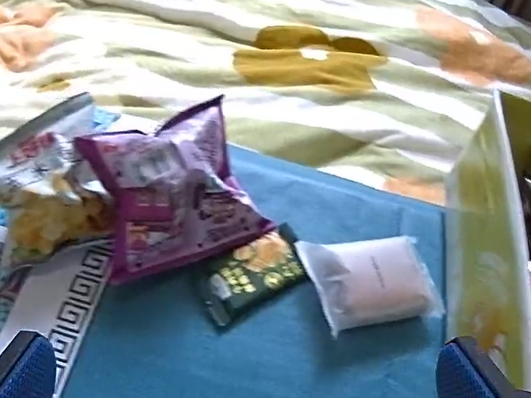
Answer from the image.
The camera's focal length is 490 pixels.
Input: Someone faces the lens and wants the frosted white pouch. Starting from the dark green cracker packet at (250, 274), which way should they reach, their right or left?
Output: Left
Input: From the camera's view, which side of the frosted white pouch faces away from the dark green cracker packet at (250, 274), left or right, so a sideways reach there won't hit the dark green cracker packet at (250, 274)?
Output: Right
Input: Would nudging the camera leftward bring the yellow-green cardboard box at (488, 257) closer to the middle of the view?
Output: No
